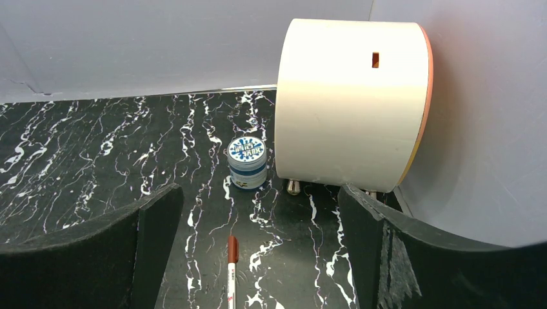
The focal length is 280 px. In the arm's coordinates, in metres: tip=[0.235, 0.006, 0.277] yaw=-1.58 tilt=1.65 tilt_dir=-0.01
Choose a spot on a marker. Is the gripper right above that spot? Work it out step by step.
Marker: at (232, 241)
Where the gripper would land: below the image
Offset right in the image ≈ -0.055 m
Offset up in the image ≈ 0.108 m
Image right, in the arm's axes = (cos(yaw), sin(yaw)) = (cos(-1.58), sin(-1.58)) = (-0.009, -1.000)
Image up, in the arm's axes = (-sin(yaw), cos(yaw)) = (1.000, -0.009)
Move = offset right * image right + offset up * image up = -0.055 * (-0.009, -1.000) + 0.108 * (1.000, -0.009) = (0.108, 0.054) m
Goal = tip + move = (0.235, 0.006) + (0.108, 0.054) = (0.343, 0.060) m
Distance to move = sqrt(0.108^2 + 0.054^2) = 0.121 m
Lined up (within 0.02 m)? 0.121 >= 0.02, so no
